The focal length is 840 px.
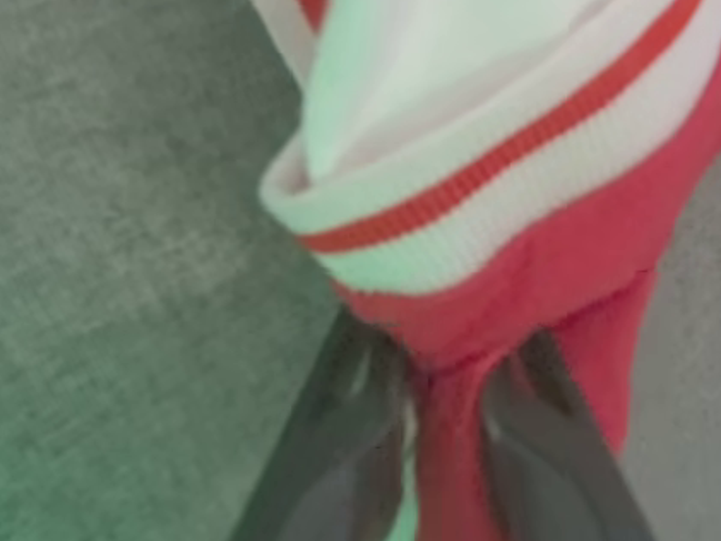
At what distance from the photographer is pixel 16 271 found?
93 mm

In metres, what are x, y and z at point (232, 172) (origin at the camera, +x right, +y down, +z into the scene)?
(-0.015, -0.012, 0.103)

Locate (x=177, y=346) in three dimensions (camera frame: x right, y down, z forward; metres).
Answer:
(-0.021, 0.008, 0.104)

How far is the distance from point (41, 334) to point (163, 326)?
0.013 m

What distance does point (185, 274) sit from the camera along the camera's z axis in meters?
0.103

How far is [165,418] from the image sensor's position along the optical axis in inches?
4.14

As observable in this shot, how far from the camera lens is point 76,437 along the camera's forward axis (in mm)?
100

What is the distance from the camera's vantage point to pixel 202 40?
0.321 ft

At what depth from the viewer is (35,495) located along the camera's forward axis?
0.326 ft

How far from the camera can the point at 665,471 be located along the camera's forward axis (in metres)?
0.160

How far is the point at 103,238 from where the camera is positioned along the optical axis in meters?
0.097

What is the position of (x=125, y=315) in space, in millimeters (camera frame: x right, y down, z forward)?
(-26, 5, 100)

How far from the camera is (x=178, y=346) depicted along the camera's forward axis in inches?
4.10
